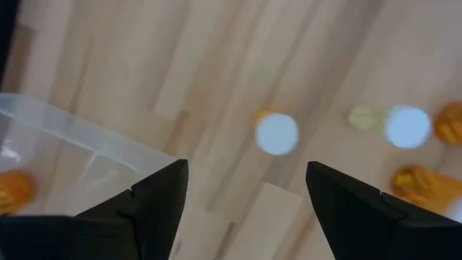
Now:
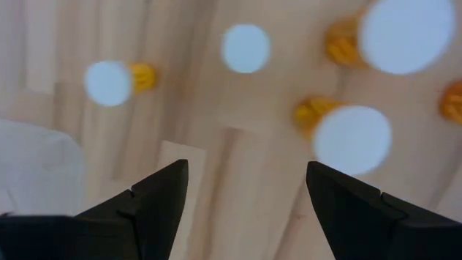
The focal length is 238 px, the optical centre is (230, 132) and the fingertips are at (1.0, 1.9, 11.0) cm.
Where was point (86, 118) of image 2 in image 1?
[199, 148]
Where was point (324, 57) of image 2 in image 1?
[433, 135]
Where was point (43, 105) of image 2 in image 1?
[162, 128]
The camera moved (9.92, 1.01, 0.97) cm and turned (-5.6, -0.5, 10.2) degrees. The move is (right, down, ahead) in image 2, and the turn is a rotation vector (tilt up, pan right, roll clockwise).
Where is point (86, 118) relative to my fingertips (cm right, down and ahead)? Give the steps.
Match in image 1: (199, 148)
Lens distortion: small
With the camera's turn undone = (199, 148) rotated by (5.6, 0.5, -10.2) degrees = (202, 130)
Disparity in x = 202 - 86 = 116 px
Pixels from centre = 202 - 230 = -28 px
Depth = (focal length * move right - pixels from centre * move ahead) / disparity = (238 * 9.92 - (-28) * 0.97) / 116 = (2360.96 - (-27.16)) / 116 = 2388.12 / 116 = 20.6 cm
Right of the camera: about -12.6 cm
Down from the camera: about -1.3 cm
From the fingertips = (right, down, depth) - fingertips = (-12.6, -1.3, 20.6) - (1.0, 1.9, 11.0) = (-13.6, -3.2, 9.6) cm
Between the fingers? no
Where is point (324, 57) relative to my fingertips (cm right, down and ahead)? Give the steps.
Match in image 1: (433, 135)
Lens distortion: small
With the camera's turn undone = (433, 135) rotated by (5.6, 0.5, -10.2) degrees = (434, 75)
Disparity in x = 434 - 324 = 110 px
Pixels from centre = 434 - 230 = 204 px
Depth = (focal length * move right - pixels from centre * move ahead) / disparity = (238 * 9.92 - 204 * 0.97) / 110 = (2360.96 - 197.88) / 110 = 2163.08 / 110 = 19.7 cm
Right of the camera: about 7.9 cm
Down from the camera: about -6.2 cm
From the fingertips = (right, down, depth) - fingertips = (7.9, -6.2, 19.7) - (1.0, 1.9, 11.0) = (6.9, -8.1, 8.7) cm
Between the fingers? no
